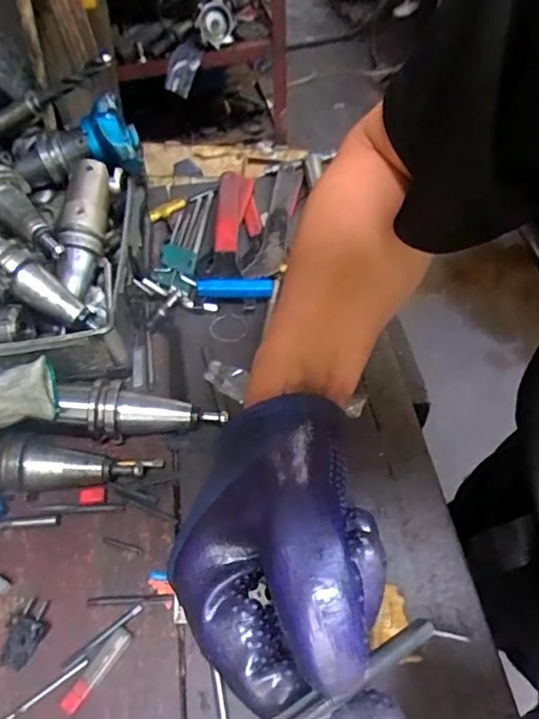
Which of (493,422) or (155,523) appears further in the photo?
(493,422)

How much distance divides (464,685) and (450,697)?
0.014 metres

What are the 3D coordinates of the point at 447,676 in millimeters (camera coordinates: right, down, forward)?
(132, 235, 383)

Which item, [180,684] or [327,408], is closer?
[327,408]

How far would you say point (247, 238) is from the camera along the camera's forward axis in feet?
2.274

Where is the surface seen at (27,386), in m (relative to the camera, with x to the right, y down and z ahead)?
(-0.214, 0.025, 0.467)

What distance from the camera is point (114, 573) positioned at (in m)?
0.442

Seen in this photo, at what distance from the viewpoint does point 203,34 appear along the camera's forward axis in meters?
1.333

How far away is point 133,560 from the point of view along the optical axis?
0.448 metres

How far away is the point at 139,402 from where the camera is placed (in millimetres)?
501

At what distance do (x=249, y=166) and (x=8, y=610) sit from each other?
1.363 m

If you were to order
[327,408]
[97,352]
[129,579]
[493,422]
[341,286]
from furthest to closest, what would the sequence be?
[493,422] → [97,352] → [129,579] → [341,286] → [327,408]

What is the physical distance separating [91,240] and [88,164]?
0.299 ft

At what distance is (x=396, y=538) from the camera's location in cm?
45.3

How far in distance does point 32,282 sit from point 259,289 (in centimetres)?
24.0

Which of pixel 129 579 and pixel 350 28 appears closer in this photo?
pixel 129 579

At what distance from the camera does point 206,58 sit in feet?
4.503

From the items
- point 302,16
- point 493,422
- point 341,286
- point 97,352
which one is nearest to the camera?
point 341,286

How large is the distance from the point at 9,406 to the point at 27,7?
45.3 cm

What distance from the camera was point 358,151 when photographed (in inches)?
14.21

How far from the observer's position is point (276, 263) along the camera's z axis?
2.132 feet

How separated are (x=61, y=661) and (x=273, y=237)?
509 mm

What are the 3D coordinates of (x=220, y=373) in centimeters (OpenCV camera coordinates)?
(-5.2, 1.6, 56.1)
